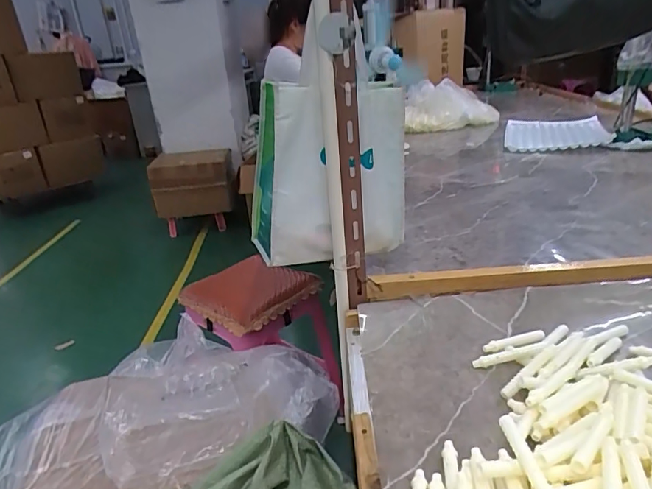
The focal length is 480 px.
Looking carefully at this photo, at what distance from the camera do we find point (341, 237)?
0.742 meters

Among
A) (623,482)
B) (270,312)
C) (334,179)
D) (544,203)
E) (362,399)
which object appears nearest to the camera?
(623,482)

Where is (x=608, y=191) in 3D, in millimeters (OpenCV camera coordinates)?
(664, -125, 1122)

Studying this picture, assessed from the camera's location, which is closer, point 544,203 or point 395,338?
point 395,338

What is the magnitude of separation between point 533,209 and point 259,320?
68.1cm

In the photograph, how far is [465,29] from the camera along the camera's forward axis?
2152mm

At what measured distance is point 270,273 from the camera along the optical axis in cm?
134.8

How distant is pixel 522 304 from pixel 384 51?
3.347 feet

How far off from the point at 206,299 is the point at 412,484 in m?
0.918

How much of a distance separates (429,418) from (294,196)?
353mm

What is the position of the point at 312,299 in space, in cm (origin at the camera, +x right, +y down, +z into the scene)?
(-3.6, 14.5, 126.8)

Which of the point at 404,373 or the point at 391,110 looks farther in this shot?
the point at 391,110

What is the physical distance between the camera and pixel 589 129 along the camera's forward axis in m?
1.715

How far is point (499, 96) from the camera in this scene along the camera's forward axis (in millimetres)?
2498

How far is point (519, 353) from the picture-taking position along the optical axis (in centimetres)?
63.7

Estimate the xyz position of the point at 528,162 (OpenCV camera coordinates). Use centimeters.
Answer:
(58.2, -23.6, 137.5)

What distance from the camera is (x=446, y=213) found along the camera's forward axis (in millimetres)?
1077

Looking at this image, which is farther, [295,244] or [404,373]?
[295,244]

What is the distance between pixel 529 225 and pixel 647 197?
29.4 cm

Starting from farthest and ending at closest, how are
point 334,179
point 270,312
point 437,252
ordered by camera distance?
1. point 270,312
2. point 437,252
3. point 334,179

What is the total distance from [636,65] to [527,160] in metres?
0.357

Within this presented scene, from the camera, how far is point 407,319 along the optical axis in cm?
74.2

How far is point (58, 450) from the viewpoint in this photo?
0.853 metres
